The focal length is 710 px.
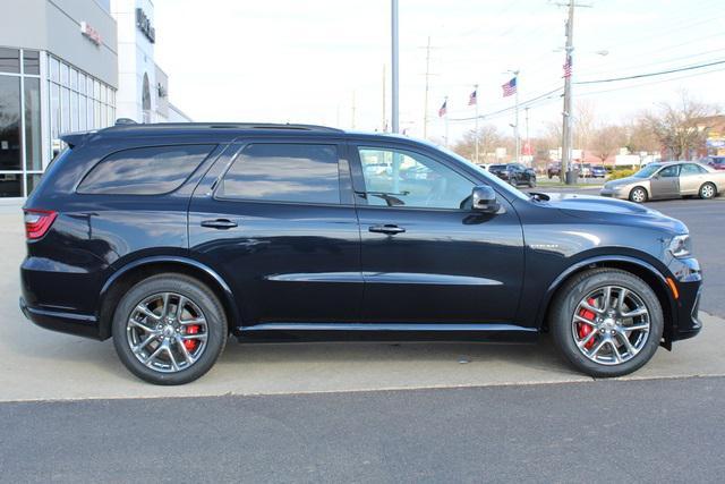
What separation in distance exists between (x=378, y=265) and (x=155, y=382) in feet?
5.94

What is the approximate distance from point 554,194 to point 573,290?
1.37m

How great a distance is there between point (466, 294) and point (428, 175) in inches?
36.1

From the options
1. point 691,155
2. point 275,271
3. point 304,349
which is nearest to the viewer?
point 275,271

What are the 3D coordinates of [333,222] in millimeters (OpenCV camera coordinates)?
(-206, -137, 5031)

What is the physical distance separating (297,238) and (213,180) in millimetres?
756

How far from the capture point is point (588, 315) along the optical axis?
5.20m

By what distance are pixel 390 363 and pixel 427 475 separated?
2.02 metres

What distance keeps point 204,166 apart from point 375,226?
1.33 meters

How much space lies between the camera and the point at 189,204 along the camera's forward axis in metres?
5.04

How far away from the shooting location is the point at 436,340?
519 cm

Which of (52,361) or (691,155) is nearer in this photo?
(52,361)

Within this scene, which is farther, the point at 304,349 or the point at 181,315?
the point at 304,349

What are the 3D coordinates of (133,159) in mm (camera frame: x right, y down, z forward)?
(-1674, -603, 5160)

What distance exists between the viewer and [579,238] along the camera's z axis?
507cm

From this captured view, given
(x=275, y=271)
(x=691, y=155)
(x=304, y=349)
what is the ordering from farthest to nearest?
1. (x=691, y=155)
2. (x=304, y=349)
3. (x=275, y=271)

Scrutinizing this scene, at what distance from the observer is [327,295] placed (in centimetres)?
506

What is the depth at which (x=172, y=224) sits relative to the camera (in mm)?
4977

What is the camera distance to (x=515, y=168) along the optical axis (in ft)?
141

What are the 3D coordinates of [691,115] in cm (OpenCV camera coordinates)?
(3005, -1158, 6456)

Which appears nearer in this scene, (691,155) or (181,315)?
(181,315)

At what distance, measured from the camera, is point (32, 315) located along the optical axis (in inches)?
203

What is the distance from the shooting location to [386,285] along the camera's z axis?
5.03 metres
